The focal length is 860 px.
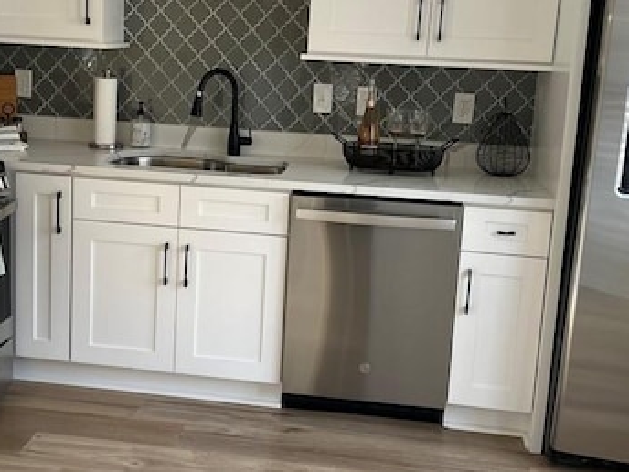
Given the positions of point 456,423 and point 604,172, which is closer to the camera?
point 604,172

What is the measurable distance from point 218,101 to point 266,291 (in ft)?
3.12

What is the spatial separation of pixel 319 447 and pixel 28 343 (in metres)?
1.20

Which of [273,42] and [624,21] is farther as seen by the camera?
[273,42]

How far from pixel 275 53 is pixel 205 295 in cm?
110

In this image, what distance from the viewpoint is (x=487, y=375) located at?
3194mm

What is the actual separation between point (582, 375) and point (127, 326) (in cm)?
164

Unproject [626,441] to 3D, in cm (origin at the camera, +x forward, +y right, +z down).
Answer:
(301, 104, 68)

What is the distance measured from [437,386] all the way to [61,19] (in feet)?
6.65

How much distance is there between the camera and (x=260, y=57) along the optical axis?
361 centimetres

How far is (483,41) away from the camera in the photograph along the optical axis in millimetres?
3181

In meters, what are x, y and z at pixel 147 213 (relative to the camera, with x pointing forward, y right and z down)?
(3.16, -0.62, -0.09)

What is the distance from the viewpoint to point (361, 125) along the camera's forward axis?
3.46 metres

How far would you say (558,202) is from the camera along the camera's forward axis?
2.99 meters

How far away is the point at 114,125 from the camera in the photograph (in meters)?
3.56

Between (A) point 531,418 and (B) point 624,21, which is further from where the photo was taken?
(A) point 531,418

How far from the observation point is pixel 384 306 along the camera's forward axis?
3.15 m

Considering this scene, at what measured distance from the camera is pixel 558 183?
2.99 meters

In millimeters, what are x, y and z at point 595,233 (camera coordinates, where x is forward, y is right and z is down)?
(2848, 904, -13)

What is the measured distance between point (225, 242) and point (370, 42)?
0.93 m

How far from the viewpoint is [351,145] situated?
3380 millimetres
